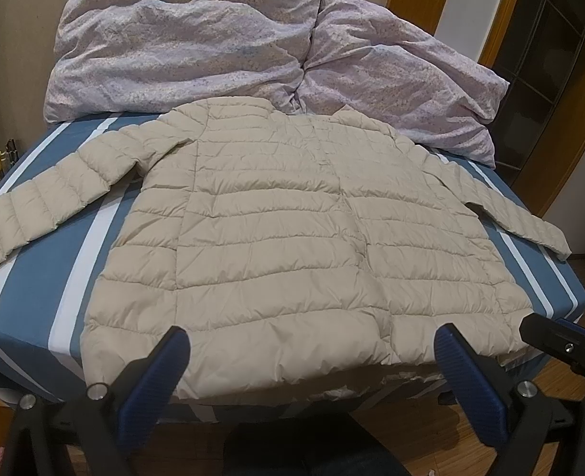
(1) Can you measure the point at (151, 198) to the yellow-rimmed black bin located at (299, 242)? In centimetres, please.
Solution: I don't see the yellow-rimmed black bin anywhere in the frame.
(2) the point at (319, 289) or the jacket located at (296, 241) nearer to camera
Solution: That would be the point at (319, 289).
